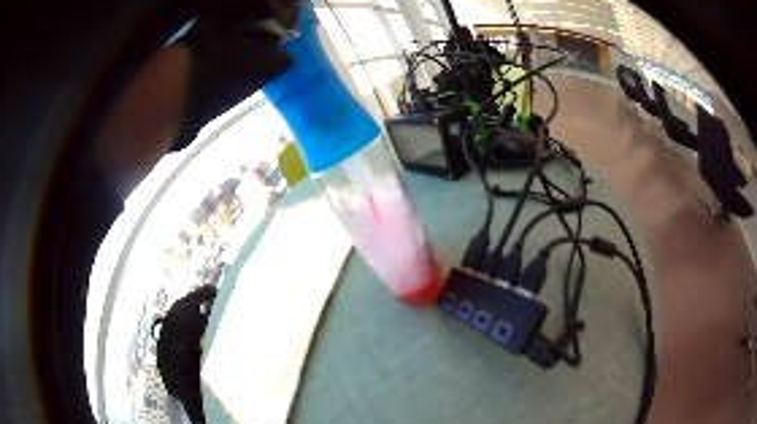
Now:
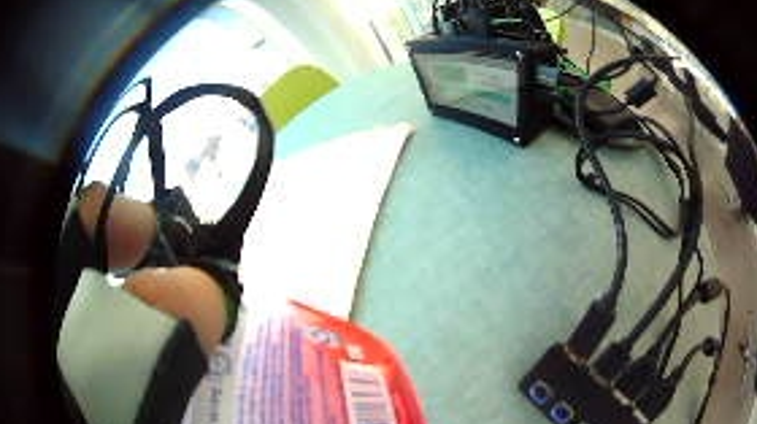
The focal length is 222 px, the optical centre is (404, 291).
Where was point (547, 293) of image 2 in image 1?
[458, 252]
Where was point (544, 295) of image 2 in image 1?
[456, 254]
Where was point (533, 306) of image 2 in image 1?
[449, 260]
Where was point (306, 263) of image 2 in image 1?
[310, 255]
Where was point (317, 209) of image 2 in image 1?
[322, 225]
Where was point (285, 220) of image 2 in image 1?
[298, 233]
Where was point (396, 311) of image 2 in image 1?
[364, 274]
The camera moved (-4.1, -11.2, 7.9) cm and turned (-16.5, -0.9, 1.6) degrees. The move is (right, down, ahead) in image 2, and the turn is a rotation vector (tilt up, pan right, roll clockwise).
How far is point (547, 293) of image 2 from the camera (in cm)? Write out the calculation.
In image 1: (458, 252)
Lens distortion: too large to triangulate
Depth ≈ 13.8 cm
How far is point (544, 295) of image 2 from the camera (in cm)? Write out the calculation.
In image 1: (456, 254)
Lens distortion: too large to triangulate
Depth ≈ 13.8 cm
